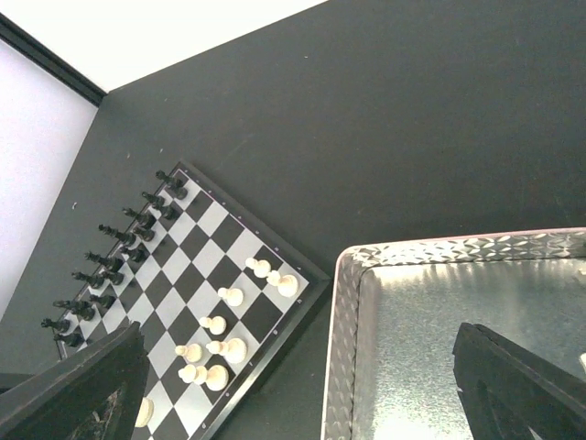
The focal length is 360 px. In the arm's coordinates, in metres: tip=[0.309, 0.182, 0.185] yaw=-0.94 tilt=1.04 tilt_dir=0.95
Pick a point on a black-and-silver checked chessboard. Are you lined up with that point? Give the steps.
Black-and-silver checked chessboard: at (198, 251)
Going straight down, the gripper lands at: (430, 389)
Gap right in the picture: about -0.205 m
Gap up in the picture: about 0.136 m
Picture right, in the arm's axes = (cos(yaw), sin(yaw)) = (cos(-0.94), sin(-0.94)) = (0.590, -0.808)
Picture up, in the arm's axes = (-sin(yaw), cos(yaw)) = (0.808, 0.590)
Move = gap right * picture right + gap up * picture up = -0.205 * (0.590, -0.808) + 0.136 * (0.808, 0.590) = (-0.011, 0.246) m
Target = tip + move = (0.309, 0.182) + (-0.011, 0.246) = (0.298, 0.428) m
Length of the move = sqrt((-0.011)^2 + 0.246^2) = 0.246 m
Lined up (within 0.02 m)? 0.246 >= 0.02, so no
